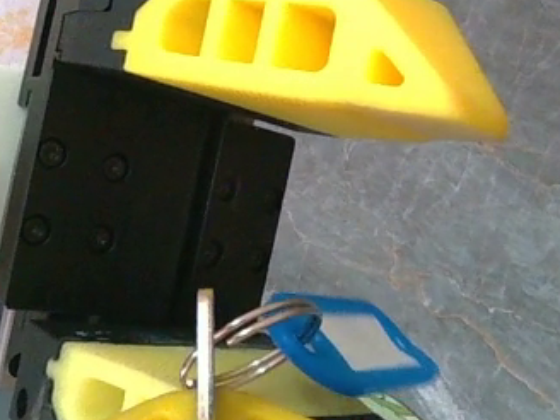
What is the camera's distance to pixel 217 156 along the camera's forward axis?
15.8 centimetres

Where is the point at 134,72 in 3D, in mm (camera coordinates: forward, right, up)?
(119, -27, 25)

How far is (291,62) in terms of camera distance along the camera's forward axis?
0.10m

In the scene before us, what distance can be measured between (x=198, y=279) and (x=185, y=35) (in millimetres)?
65

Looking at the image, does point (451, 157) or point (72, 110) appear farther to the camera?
point (451, 157)

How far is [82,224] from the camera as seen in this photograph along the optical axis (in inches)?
5.52

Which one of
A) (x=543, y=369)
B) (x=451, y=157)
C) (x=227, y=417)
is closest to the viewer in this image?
(x=227, y=417)

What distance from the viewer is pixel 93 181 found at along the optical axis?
0.459ft

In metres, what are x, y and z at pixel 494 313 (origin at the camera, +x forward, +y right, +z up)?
(0.394, 0.120, -0.058)

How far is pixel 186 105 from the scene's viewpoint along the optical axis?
152 mm

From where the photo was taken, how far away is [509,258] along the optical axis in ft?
1.29

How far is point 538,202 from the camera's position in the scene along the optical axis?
15.40 inches

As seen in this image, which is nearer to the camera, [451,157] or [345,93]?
[345,93]

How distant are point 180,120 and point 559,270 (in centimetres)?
28.8

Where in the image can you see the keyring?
[250,320]

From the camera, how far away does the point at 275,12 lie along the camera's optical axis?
105mm

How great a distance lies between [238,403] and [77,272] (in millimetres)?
68

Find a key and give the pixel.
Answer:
[204,359]
